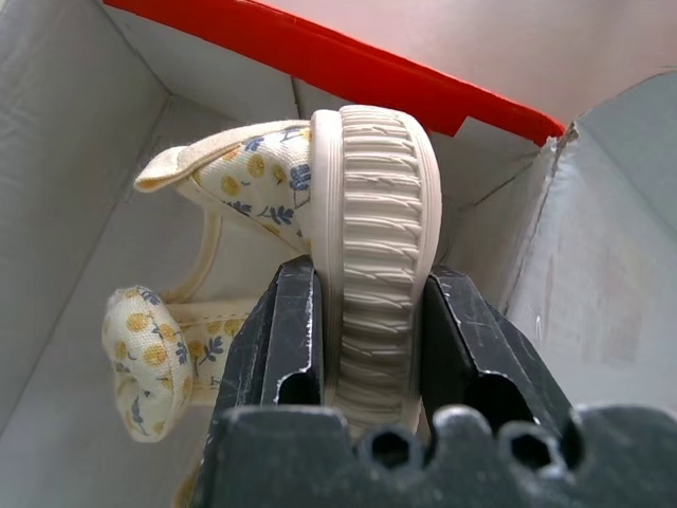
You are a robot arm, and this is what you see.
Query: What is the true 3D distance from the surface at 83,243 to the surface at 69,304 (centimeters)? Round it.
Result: 3 cm
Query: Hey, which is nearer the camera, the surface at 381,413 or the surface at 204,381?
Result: The surface at 381,413
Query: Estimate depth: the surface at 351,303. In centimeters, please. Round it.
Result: 8 cm
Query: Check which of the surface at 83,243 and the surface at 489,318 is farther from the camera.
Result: The surface at 83,243
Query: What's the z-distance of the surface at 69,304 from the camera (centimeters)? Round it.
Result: 23 cm
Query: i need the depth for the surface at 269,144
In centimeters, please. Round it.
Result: 10 cm
